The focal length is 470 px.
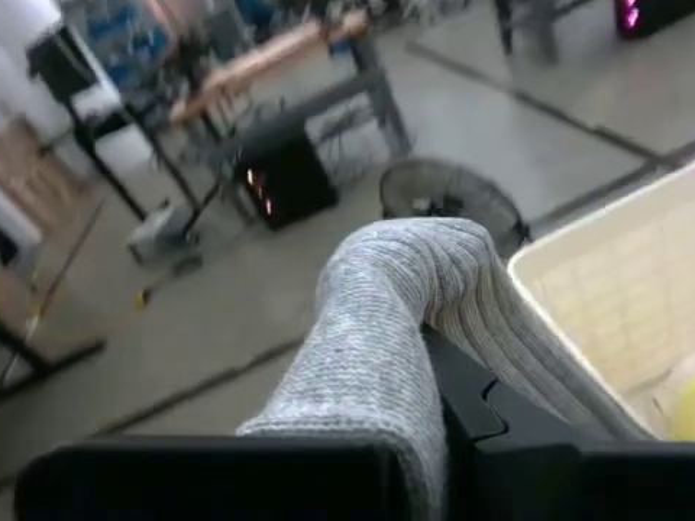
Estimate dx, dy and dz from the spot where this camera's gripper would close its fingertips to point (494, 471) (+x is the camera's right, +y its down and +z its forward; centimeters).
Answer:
(0.4, 0.3, -5.9)

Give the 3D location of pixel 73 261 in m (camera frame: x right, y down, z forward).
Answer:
(-2.285, 0.006, 3.907)

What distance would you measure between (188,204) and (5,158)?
221.3 centimetres

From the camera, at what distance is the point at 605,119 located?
234.7 cm

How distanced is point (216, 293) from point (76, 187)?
3210 mm

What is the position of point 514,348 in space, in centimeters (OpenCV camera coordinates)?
(4.4, 2.3, 12.1)

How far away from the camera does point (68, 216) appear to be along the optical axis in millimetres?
4827

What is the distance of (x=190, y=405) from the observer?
6.277 feet

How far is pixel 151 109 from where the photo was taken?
3.01 meters

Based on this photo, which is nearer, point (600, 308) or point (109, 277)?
point (600, 308)

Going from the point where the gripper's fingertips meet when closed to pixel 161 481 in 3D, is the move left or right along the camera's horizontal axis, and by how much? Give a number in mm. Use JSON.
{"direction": "left", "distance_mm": 26}

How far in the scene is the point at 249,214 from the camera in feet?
10.28

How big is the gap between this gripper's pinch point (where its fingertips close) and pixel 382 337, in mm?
35

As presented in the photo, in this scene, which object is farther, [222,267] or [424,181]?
[222,267]

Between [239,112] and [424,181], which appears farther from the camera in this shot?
[239,112]

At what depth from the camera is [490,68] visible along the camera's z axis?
11.360ft

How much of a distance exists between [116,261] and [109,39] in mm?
1907

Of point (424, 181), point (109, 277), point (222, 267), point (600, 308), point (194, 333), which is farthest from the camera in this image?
point (109, 277)

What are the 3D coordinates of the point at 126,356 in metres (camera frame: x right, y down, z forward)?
(-1.140, 0.497, 2.420)

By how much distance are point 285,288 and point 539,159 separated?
1414mm

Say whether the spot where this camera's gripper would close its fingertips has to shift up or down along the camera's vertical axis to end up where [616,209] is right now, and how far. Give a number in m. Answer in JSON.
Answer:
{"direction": "up", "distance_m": 0.057}

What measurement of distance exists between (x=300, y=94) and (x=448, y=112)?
1.02 metres

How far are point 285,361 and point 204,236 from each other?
1629mm

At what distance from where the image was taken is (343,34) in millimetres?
2665

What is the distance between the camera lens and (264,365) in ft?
6.28

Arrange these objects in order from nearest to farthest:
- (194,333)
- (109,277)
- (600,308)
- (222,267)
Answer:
1. (600,308)
2. (194,333)
3. (222,267)
4. (109,277)

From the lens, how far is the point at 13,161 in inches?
170.28
